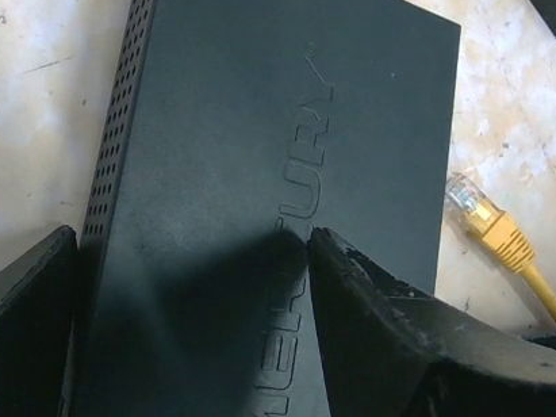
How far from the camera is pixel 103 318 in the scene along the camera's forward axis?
128 millimetres

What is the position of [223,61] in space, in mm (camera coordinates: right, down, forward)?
(-14, -37, 144)

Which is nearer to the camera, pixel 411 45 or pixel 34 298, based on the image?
pixel 34 298

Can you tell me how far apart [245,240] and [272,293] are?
0.050 feet

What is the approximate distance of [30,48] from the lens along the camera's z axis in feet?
0.474

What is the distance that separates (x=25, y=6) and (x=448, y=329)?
12.7cm

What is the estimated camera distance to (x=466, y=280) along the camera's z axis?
223 millimetres

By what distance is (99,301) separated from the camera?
0.419ft

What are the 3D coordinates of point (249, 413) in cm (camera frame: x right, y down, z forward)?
(-0.7, 4.9, 14.5)

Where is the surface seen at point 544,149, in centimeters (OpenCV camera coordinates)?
(10.5, -2.4, 24.9)

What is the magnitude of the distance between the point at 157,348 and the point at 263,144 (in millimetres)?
56

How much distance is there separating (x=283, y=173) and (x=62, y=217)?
0.059m

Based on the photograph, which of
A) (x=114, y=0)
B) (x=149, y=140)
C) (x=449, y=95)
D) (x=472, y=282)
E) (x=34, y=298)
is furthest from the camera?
(x=472, y=282)

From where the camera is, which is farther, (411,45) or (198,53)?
(411,45)

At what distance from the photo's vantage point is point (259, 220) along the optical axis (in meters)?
0.148

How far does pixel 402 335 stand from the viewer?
88mm

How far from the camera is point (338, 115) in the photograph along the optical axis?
0.525 feet

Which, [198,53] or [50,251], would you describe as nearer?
[50,251]

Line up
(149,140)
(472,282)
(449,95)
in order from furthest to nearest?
(472,282) > (449,95) > (149,140)

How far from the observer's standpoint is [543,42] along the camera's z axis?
25.2 cm

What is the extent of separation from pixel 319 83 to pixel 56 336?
0.301ft

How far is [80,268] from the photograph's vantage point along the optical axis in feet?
0.457

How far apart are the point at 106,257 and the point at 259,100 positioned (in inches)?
2.16
